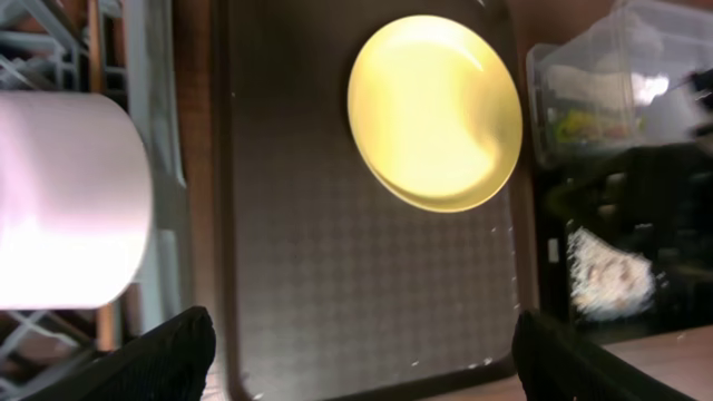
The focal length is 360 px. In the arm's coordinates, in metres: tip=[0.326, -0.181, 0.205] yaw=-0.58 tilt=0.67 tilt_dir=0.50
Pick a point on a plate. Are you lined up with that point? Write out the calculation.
Plate: pixel (435, 104)
Going straight down, the gripper lands at: (265, 270)
Gap right in the picture ≈ 0.153 m
Gap up in the picture ≈ 0.159 m
Picture right, in the arm's axes = (cos(yaw), sin(yaw)) = (cos(-0.58), sin(-0.58)) = (0.836, -0.548)
Picture up, in the arm's axes = (-sin(yaw), cos(yaw)) = (0.548, 0.836)
Move = gap right × picture right + gap up × picture up = 0.153 × (0.836, -0.548) + 0.159 × (0.548, 0.836) = (0.215, 0.049) m
New position = tip + move = (0.326, -0.181) + (0.215, 0.049) = (0.541, -0.132) m
Distance to move = √(0.215² + 0.049²) = 0.221 m
Lined up (within 0.02 m)? 0.221 ≥ 0.02, so no
